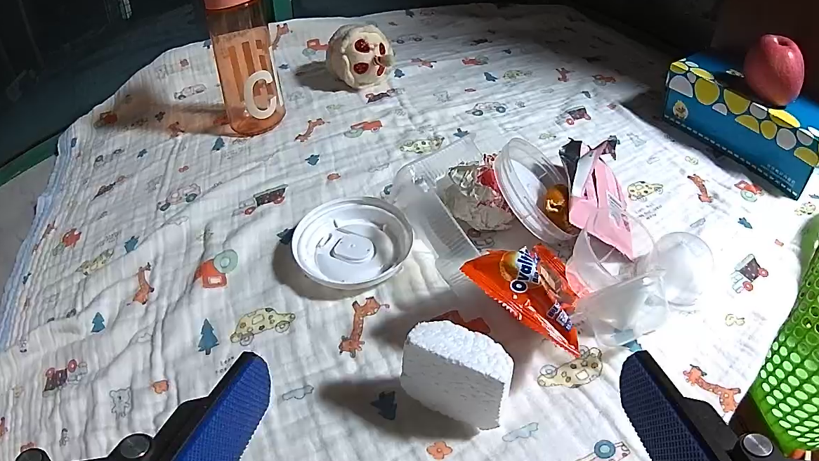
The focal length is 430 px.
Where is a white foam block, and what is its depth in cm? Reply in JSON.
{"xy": [455, 369], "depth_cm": 20.9}
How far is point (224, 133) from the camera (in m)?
0.484
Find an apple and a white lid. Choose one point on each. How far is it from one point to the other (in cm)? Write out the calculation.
Apple: pixel (775, 65), depth ≈ 35.2 cm
White lid: pixel (354, 242), depth ≈ 34.4 cm
Offset across the image ≈ 48.9 cm
Depth offset = 35.2 - 34.4 = 0.8 cm
Straight-line distance = √(offset across the image² + depth offset²) = √(48.9² + 0.8²) = 48.9 cm
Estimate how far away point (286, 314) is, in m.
0.300
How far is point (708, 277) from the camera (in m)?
0.315
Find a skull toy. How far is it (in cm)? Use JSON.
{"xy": [357, 55], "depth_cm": 51.2}
